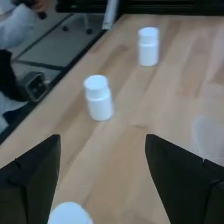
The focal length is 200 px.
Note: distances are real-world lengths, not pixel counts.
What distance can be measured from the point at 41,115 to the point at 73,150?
0.111m

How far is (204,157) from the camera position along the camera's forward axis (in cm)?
28.7

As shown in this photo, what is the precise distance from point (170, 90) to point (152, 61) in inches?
3.46

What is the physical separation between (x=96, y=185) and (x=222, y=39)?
0.432 m

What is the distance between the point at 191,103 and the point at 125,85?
0.125 m

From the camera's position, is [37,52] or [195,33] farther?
[37,52]

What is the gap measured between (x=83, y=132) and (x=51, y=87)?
157 mm

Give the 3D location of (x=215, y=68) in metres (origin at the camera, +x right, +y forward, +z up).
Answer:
(0.199, 0.417, 0.084)

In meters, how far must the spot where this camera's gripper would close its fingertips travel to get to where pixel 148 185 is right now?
0.182

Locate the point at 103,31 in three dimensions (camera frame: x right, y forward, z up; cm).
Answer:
(-2.8, 60.0, 23.8)

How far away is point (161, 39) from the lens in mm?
520

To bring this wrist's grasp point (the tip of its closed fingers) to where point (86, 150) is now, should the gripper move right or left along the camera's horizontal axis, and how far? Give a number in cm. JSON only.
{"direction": "left", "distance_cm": 3.7}

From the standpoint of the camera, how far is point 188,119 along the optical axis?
0.336m

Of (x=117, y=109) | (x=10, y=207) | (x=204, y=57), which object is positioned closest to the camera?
(x=10, y=207)

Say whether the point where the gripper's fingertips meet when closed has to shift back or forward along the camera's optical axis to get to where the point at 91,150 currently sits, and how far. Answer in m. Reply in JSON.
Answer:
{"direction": "forward", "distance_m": 0.203}

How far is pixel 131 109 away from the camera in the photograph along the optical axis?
1.195ft

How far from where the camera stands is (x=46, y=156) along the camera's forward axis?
0.249ft

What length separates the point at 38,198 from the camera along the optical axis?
0.069 metres

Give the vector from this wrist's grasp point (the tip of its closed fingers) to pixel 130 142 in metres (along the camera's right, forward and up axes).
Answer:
(0.029, 0.207, -0.028)

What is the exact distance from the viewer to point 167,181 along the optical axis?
8.8cm

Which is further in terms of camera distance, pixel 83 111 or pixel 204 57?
pixel 204 57

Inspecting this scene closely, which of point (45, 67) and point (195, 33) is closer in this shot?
point (195, 33)

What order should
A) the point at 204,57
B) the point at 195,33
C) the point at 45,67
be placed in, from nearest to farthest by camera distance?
the point at 204,57 → the point at 195,33 → the point at 45,67

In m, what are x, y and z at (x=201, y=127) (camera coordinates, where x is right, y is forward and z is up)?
(0.133, 0.323, -0.023)

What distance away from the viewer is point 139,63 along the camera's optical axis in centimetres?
45.7

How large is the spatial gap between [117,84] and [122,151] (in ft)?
0.525

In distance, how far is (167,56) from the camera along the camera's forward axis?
464 mm
